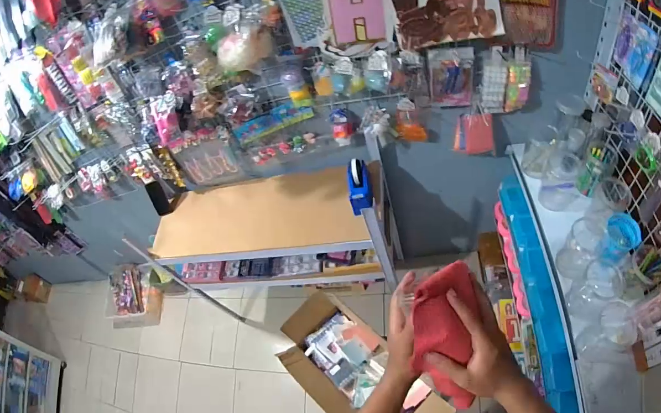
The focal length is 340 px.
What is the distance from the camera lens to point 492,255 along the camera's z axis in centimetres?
131.4

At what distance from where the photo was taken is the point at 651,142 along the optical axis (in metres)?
0.509

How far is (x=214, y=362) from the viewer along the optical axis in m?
1.614

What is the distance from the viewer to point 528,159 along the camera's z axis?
0.865 m

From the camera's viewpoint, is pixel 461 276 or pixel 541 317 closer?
pixel 461 276

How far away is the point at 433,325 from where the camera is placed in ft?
1.262

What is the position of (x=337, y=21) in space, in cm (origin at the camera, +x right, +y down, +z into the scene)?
(-0.1, -43.3, 71.4)

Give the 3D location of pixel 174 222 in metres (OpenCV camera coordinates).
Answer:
(-0.599, 0.051, 1.204)

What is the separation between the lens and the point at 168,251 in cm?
117.0

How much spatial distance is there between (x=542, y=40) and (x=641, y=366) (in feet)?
2.752

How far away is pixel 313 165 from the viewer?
1136 mm

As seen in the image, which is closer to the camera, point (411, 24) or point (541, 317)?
point (411, 24)

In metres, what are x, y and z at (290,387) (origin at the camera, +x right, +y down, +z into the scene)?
(-0.221, 0.850, 1.462)

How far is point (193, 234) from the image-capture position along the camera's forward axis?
48.02 inches

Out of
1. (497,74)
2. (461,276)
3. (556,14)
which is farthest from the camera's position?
(497,74)

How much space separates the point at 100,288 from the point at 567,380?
2.591 metres

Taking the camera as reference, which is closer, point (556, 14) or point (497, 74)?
point (556, 14)

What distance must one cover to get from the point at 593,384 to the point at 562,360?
126 millimetres

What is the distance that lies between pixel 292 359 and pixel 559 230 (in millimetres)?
831

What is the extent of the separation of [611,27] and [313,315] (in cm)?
118.9

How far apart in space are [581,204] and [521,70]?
1.377 ft

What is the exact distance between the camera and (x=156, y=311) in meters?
1.826

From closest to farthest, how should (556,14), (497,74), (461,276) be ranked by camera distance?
(461,276) → (556,14) → (497,74)
